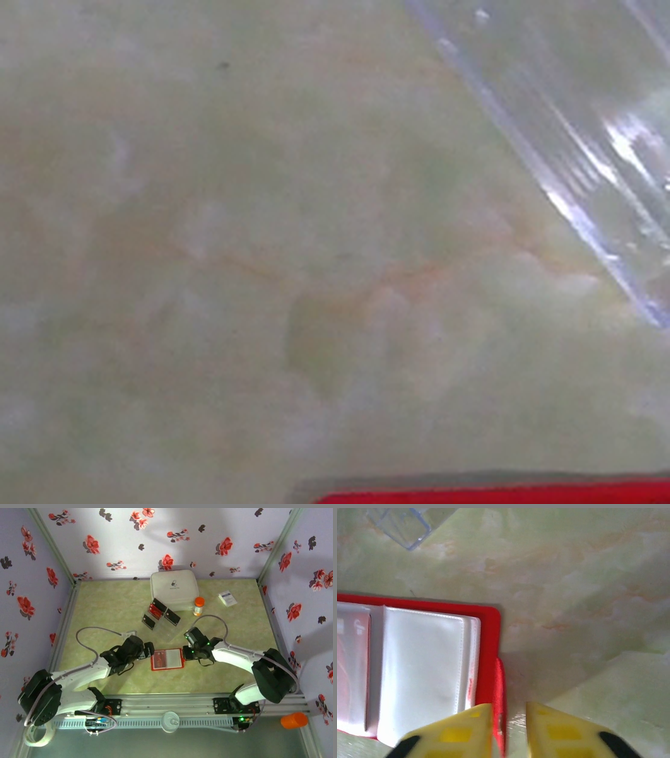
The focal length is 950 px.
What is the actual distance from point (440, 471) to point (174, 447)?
2.11 inches

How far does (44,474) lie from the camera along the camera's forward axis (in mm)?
152

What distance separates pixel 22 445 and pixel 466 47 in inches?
4.98

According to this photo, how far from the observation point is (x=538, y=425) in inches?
7.78

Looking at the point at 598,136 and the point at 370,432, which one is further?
the point at 598,136

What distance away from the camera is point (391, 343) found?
0.614 feet

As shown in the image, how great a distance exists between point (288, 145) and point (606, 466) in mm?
94

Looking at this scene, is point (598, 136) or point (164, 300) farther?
point (598, 136)

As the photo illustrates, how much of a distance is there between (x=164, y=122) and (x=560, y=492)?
10.7cm

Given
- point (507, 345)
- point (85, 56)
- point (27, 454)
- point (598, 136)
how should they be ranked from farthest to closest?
1. point (598, 136)
2. point (507, 345)
3. point (85, 56)
4. point (27, 454)

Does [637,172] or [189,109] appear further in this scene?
[637,172]

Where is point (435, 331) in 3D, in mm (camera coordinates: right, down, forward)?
(20, 16, 192)

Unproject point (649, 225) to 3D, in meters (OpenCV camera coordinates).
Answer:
(0.071, -0.006, 0.224)

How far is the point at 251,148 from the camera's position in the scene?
0.603 feet

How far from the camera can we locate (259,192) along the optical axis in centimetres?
18.2

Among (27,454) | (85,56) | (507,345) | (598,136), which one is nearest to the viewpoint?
(27,454)

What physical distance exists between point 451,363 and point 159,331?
0.198 ft

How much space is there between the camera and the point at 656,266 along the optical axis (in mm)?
222

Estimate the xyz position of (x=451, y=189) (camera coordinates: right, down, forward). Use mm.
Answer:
(24, -13, 203)

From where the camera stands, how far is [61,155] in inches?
6.55

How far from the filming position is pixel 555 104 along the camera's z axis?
8.65 inches

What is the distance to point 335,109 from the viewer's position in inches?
7.66

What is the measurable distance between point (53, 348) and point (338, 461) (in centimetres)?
5.7
